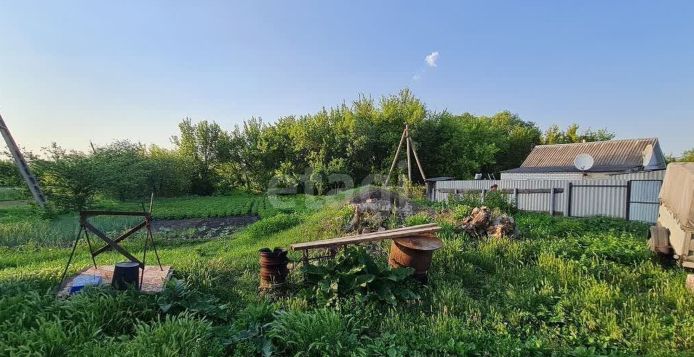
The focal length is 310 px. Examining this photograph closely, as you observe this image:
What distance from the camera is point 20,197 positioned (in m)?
13.0

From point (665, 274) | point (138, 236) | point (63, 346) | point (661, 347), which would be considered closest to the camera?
point (63, 346)

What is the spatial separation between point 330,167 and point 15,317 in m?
16.6

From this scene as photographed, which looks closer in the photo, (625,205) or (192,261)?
(192,261)

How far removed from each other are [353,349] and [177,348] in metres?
1.70

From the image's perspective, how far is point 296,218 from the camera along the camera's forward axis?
1085 cm

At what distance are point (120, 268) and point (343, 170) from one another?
16.3 metres

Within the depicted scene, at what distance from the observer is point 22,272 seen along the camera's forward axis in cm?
500

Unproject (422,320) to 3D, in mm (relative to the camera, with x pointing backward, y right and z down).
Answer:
(-3899, 930, 1755)

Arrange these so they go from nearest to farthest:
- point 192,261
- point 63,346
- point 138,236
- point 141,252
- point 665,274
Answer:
point 63,346, point 665,274, point 192,261, point 141,252, point 138,236

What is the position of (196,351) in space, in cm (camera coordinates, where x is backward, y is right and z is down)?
(-288, -140, 161)

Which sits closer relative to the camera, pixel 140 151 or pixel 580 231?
pixel 580 231

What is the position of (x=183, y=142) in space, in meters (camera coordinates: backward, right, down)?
(-26.70, -14.37, -3.20)

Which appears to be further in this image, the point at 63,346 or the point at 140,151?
the point at 140,151

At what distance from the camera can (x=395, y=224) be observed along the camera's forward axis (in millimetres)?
8056

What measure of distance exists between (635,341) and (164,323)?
5095 mm

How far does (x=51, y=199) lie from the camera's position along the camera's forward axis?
40.8ft

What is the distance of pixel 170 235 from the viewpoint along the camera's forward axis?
10.2 meters

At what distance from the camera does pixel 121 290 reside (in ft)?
13.1

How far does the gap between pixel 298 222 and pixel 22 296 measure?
714 centimetres

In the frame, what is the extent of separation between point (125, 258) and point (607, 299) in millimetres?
9265

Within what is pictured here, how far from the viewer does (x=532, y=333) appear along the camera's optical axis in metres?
3.65

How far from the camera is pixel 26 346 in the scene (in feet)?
8.76
